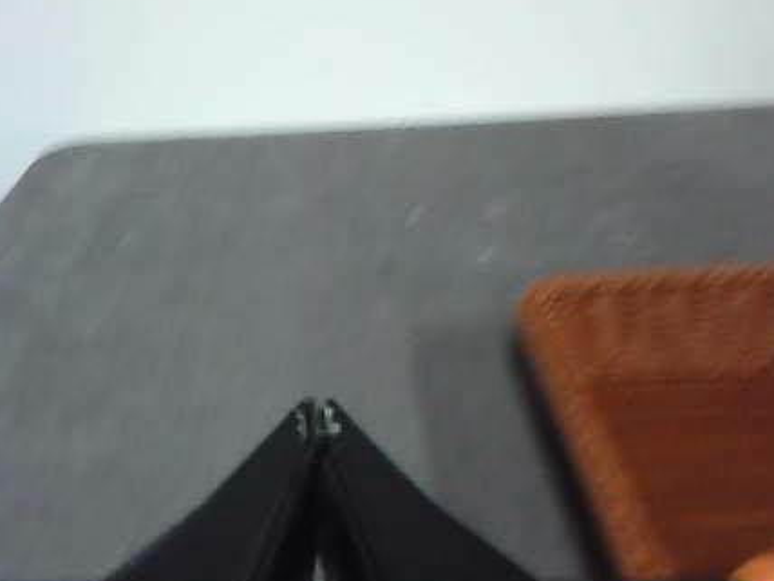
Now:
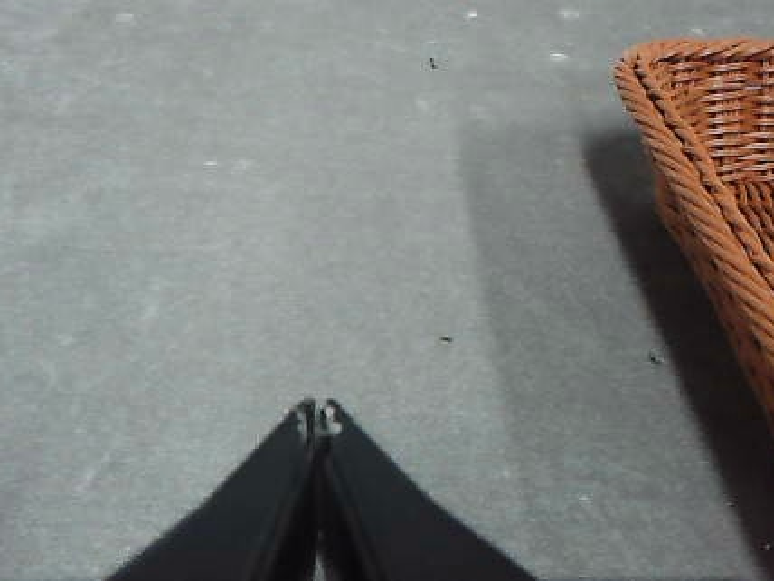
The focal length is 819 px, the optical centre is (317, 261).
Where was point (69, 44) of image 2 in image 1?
[87, 269]
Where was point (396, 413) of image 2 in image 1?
out of view
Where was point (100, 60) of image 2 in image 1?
[114, 284]
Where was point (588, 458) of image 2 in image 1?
out of view
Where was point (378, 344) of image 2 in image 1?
hidden
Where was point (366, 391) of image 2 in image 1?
out of view
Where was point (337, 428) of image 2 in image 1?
on the gripper
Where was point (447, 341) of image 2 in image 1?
hidden
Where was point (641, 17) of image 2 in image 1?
[550, 212]
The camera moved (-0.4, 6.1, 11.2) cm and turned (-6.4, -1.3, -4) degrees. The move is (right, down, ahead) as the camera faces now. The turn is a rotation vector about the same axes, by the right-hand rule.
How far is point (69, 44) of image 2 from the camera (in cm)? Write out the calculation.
Same point in image 1: (87, 269)
Lens distortion: small
Corrected for the turn = (87, 269) rotated by (6.4, 1.3, 4) degrees = (109, 162)
Disparity in y = 162 - 44 = 118 px
Pixels from centre = 162 - 261 = -99 px
Depth = (focal length * move down - pixels from centre * move ahead) / disparity = (819 * 6.1 - (-99) * 11.2) / 118 = (4995.9 - (-1108.8)) / 118 = 6104.7 / 118 = 51.7 cm
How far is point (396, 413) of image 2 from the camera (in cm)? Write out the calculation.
Same point in image 1: out of view, so can't triangulate
Estimated depth ~ 27.5 cm
